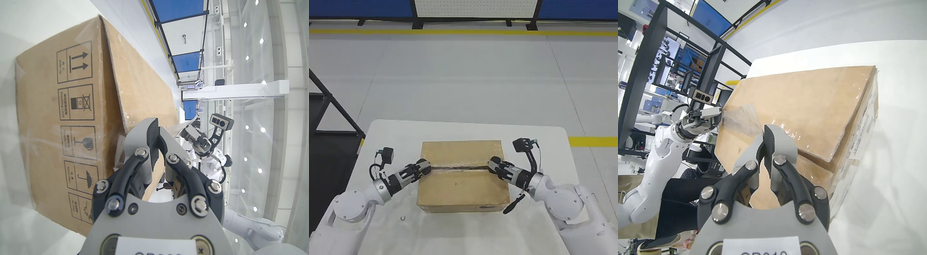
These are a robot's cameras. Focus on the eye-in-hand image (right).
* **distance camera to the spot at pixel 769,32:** 1892 millimeters
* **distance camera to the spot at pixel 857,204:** 221 millimeters
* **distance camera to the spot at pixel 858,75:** 127 millimeters
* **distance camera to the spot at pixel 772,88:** 228 millimeters
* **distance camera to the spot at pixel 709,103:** 373 millimeters
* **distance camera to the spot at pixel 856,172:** 236 millimeters
